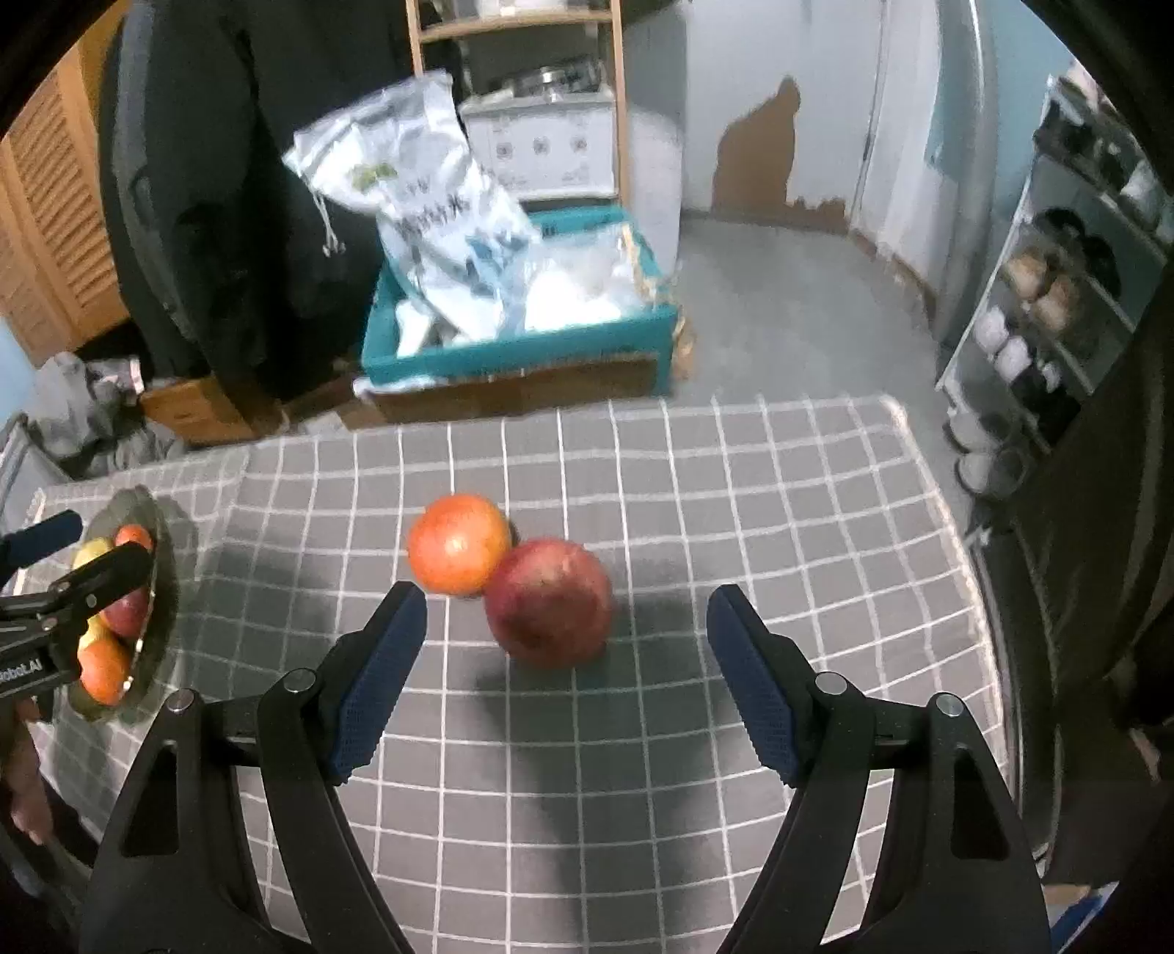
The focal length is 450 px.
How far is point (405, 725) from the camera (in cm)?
24.0
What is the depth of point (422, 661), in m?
0.27
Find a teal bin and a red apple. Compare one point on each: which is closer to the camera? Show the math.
Teal bin: at (646, 332), depth: about 46.4 cm
Red apple: at (548, 594), depth: about 22.4 cm
Depths: 22.4 < 46.4
Closer: red apple
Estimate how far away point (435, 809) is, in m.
0.21
